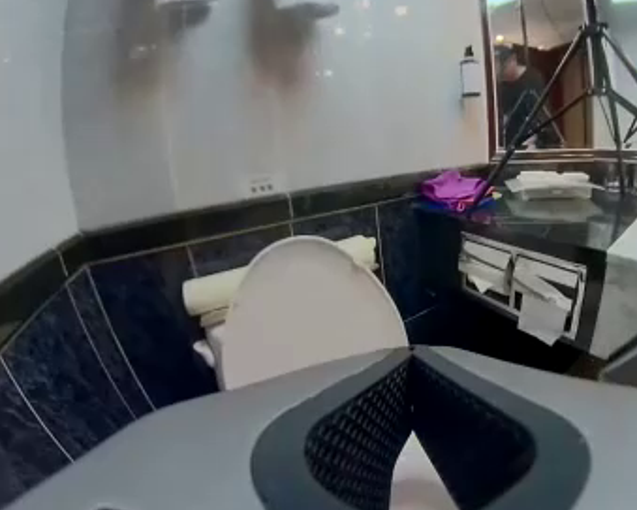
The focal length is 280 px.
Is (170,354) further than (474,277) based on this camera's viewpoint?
Yes

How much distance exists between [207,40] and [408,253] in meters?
0.752

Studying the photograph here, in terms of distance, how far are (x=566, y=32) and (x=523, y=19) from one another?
380 millimetres

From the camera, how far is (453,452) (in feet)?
0.274

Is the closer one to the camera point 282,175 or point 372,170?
point 282,175

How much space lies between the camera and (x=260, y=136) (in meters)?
0.610

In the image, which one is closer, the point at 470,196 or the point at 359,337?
the point at 359,337

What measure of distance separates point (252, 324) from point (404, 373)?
435 mm

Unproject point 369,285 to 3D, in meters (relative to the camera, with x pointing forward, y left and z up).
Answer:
(0.554, -0.096, -0.060)

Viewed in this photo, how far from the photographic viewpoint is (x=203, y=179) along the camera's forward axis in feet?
1.987

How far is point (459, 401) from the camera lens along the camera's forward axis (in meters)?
0.079

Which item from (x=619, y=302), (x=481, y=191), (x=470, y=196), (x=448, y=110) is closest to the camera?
(x=619, y=302)

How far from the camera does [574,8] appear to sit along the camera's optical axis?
0.687 metres

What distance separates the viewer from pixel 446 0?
602 millimetres

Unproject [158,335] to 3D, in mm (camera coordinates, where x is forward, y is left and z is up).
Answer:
(672, 378, -193)

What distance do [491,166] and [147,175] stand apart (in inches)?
39.73

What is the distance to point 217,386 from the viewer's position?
75.5 cm

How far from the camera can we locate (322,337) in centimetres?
54.4

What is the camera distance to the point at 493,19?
651 mm

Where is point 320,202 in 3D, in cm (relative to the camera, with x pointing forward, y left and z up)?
(69.5, -0.2, 12.7)

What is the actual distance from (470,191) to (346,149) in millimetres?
355

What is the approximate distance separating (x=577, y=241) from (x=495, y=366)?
0.476m

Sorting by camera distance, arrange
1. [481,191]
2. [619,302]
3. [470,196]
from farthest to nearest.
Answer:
1. [470,196]
2. [481,191]
3. [619,302]
